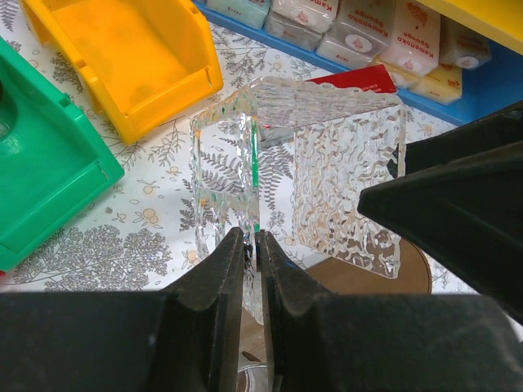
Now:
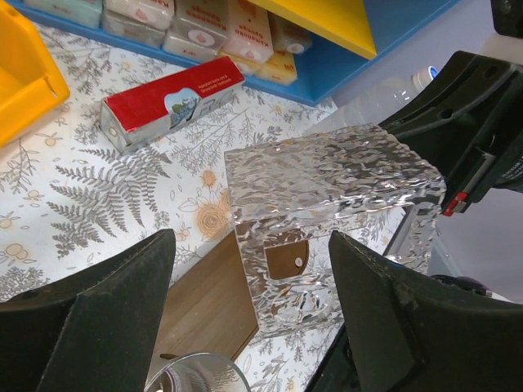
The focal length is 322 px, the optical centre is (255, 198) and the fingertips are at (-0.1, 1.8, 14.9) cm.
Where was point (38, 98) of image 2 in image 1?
[197, 86]
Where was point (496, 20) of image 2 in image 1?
out of view
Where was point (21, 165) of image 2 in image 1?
[171, 142]
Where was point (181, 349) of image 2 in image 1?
[263, 354]
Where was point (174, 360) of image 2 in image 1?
[252, 365]
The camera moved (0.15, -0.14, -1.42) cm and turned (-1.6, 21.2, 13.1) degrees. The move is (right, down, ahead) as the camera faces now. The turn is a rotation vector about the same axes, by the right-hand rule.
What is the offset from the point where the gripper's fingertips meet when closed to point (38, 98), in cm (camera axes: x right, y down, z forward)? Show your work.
Match in image 1: (197, 86)
Lens distortion: small, but there's too little parallax to triangulate reliably
Estimated depth ≈ 28.4 cm
Right of the camera ≈ -19.4 cm
Down from the camera ≈ -9.0 cm
From the fingertips = (right, down, depth) − fingertips = (-19.4, -9.0, 28.4) − (-0.1, 1.8, 14.9) = (-19.3, -10.8, 13.5) cm
If I closed now, would that point be between the fingertips? no
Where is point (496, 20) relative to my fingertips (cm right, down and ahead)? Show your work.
Match in image 1: out of view, so can't triangulate
Estimated depth ≈ 21.4 cm
Right of the camera ≈ 16.3 cm
Down from the camera ≈ -12.1 cm
From the fingertips = (right, down, depth) − fingertips = (16.3, -12.1, 21.4) − (-0.1, 1.8, 14.9) = (16.4, -13.9, 6.5) cm
If I closed now, would that point be between the fingertips? no
